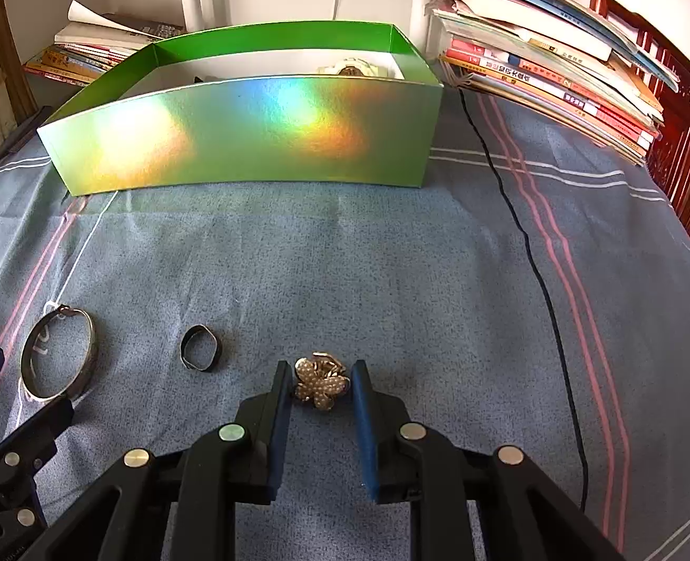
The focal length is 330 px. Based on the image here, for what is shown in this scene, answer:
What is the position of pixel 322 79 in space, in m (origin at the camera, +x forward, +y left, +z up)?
(0.140, 0.010, 0.101)

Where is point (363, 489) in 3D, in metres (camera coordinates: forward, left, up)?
(0.102, -0.008, -0.077)

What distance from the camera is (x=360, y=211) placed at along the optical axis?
0.186 meters

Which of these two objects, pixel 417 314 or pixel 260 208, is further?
pixel 260 208

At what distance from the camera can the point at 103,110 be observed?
136 mm

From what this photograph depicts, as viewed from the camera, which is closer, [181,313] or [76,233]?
[181,313]

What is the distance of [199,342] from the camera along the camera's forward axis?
13.4cm

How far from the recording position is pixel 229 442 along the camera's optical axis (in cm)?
6.8

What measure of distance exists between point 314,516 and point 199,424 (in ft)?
0.191

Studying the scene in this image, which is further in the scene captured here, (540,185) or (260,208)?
(540,185)

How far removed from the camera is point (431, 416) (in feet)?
0.393

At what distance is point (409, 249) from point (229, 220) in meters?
0.102

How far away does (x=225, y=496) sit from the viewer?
0.169ft

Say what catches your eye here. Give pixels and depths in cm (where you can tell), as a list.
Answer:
- pearl flower brooch (321, 378): 11.8 cm
- black cable (532, 262)
- shiny green box (244, 140): 16.9 cm

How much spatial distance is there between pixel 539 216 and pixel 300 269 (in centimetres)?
16.8

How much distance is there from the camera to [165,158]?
0.572 ft

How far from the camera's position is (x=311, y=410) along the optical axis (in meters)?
0.120

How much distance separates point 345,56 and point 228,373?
0.324m
